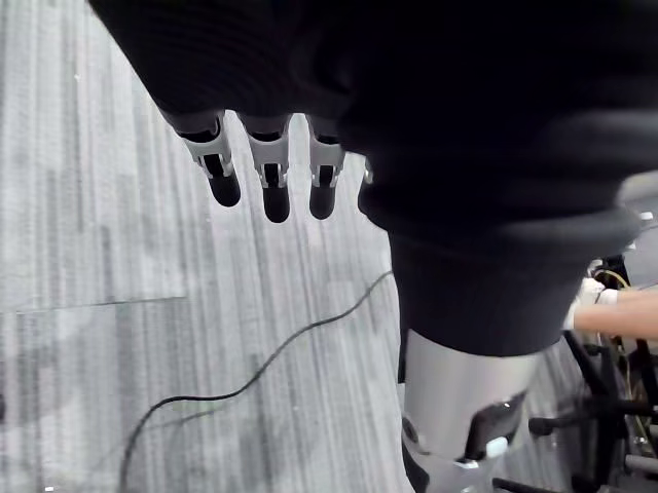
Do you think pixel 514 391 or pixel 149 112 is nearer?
pixel 514 391

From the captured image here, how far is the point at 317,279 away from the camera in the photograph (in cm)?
71.5

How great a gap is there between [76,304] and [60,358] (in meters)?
0.080

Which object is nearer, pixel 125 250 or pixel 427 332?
pixel 427 332

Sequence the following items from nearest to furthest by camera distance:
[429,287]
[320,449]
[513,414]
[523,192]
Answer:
[523,192]
[429,287]
[513,414]
[320,449]

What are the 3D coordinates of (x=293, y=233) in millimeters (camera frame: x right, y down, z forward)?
(-97, -55, 704)

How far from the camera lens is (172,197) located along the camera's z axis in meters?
0.585

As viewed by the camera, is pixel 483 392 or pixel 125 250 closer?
pixel 483 392

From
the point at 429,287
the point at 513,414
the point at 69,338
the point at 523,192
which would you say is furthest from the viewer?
the point at 69,338

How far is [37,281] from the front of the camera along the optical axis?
46.0cm

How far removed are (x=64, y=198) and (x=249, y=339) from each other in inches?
15.11

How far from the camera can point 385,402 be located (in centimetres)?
75.3

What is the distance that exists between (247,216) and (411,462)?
598 mm

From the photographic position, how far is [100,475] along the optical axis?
17.81 inches

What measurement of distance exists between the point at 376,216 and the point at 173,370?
586 millimetres

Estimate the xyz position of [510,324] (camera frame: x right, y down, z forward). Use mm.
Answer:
(36, 14, 65)

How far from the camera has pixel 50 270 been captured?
471mm

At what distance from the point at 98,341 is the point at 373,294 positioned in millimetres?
556

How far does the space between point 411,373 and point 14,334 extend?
587 mm

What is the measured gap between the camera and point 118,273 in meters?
0.517

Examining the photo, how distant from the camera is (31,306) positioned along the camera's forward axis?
45.2 cm

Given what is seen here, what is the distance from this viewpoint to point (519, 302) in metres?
0.060

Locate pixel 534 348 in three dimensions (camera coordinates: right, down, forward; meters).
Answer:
(0.050, 0.023, 0.078)
